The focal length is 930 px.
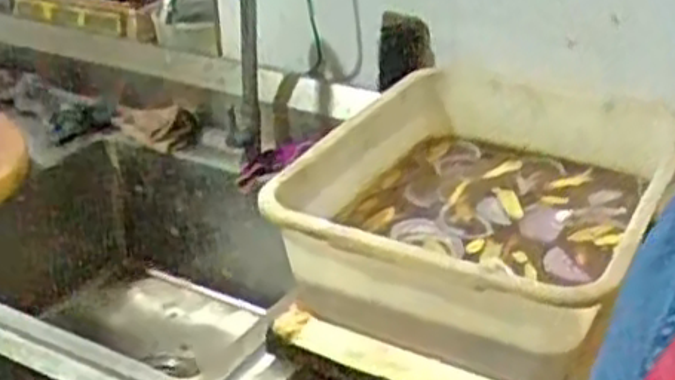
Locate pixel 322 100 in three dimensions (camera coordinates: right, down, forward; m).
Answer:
(-0.022, -0.135, 1.403)

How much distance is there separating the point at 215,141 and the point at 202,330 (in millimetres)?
317

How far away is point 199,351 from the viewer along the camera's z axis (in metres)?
1.487

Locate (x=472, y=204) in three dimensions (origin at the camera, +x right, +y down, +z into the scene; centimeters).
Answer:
(16.2, 1.7, 111.8)

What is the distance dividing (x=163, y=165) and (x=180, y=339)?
0.279 meters

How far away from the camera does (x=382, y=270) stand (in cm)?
83.5

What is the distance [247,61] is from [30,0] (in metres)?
0.598

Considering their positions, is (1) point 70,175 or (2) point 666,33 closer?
(2) point 666,33

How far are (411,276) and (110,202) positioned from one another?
0.813m

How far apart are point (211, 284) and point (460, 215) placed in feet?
2.201

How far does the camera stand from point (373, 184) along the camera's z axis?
1159 millimetres

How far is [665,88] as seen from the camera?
112.7 centimetres

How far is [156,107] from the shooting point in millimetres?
1544

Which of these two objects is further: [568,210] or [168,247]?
[168,247]

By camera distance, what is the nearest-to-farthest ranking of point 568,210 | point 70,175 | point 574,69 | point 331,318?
point 331,318
point 568,210
point 574,69
point 70,175

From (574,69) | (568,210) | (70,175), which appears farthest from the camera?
(70,175)

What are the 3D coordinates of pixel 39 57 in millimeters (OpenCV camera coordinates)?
(-569, -253, 1776)

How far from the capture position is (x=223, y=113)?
5.121 ft

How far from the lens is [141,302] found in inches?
60.63

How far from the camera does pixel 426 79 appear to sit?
122.3cm

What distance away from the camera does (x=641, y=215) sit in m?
0.897

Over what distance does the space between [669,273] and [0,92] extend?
1.654 m

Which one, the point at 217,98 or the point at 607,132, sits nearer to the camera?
the point at 607,132
